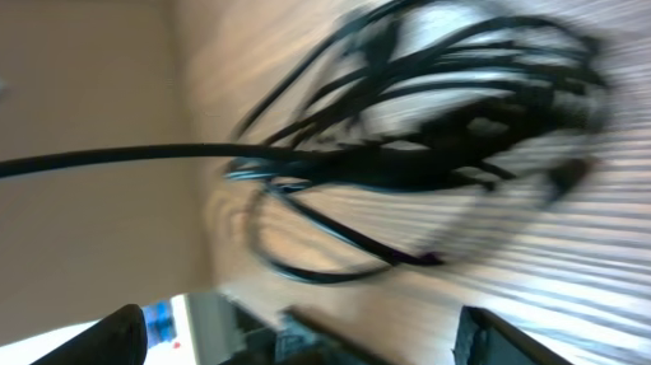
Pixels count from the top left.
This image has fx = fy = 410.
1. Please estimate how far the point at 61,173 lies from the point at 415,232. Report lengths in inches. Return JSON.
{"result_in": 30.1}
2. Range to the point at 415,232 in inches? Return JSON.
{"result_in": 14.8}
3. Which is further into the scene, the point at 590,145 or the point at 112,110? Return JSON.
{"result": "point at 112,110"}
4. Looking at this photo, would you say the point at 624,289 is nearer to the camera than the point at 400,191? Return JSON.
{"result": true}
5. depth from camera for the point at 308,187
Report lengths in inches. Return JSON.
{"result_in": 20.6}
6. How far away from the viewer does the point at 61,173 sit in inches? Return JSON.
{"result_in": 32.2}
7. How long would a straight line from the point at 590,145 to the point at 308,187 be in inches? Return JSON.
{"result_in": 13.0}
